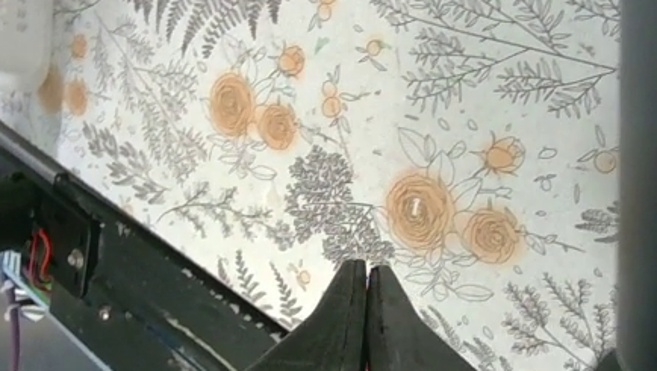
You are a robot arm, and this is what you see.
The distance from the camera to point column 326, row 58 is 36.4 cm.
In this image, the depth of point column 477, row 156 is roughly 31.2 cm.
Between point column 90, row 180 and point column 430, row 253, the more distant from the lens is point column 90, row 180.
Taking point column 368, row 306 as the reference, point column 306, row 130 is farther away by 26.8 cm.
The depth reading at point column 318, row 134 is 37.4 cm.
